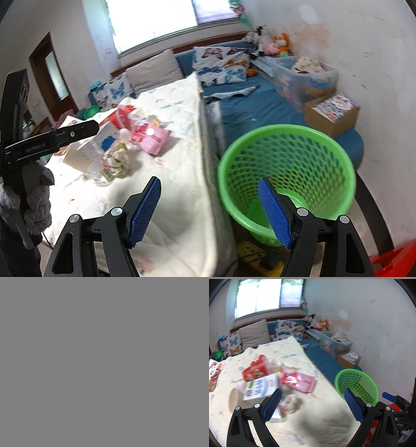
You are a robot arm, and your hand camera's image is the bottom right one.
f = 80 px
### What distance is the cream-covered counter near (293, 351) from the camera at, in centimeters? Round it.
46 centimeters

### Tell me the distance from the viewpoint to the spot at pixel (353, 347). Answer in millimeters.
973 millimeters

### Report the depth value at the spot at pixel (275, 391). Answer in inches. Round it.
4 inches

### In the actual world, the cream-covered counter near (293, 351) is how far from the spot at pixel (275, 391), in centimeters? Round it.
39 centimeters

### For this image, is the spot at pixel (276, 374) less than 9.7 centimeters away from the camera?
nope

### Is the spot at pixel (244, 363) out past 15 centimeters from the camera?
yep

